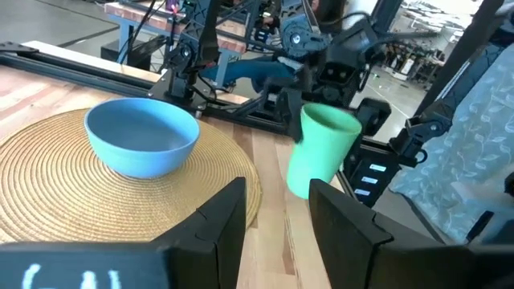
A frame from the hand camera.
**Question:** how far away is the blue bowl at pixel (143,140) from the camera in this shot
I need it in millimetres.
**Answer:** 420

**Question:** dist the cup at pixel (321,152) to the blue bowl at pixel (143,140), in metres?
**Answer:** 0.282

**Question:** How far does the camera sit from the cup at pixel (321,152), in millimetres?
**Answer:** 326

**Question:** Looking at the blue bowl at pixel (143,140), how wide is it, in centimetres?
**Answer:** 14.4

